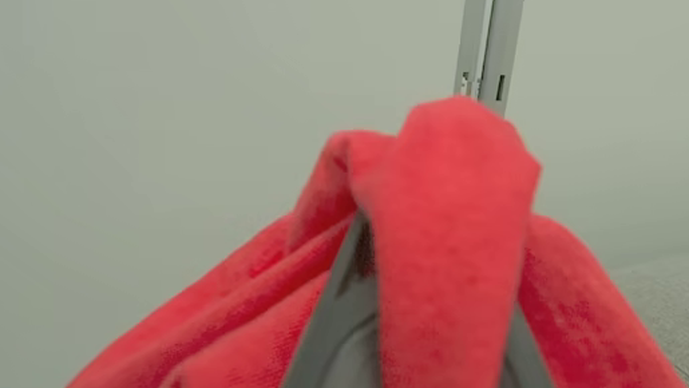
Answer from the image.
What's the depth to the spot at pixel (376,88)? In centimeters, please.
About 78.0 cm.
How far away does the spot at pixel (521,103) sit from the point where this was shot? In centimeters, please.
The camera is 85.8 cm from the spot at pixel (521,103).
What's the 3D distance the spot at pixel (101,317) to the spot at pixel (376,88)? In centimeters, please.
~40.9 cm
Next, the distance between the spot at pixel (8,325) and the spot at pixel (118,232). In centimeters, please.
approx 15.1 cm
